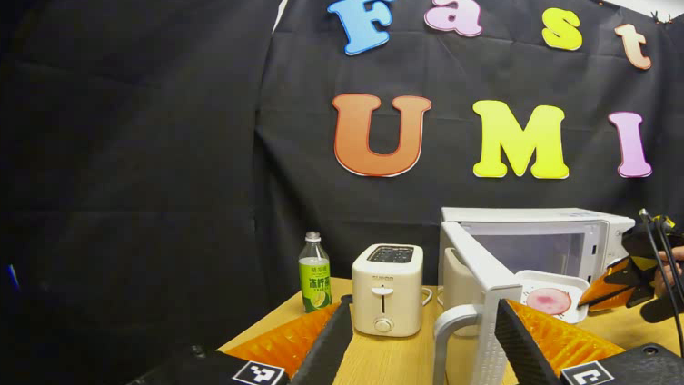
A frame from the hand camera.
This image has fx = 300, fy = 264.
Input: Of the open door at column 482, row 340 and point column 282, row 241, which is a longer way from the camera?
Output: Point column 282, row 241
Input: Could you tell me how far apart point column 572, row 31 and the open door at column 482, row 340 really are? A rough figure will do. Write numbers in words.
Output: Forty-nine inches
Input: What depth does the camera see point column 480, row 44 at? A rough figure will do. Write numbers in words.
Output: Thirty-two inches
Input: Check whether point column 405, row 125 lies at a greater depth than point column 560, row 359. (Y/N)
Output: Y
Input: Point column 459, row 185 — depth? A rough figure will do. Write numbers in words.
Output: Thirty-two inches
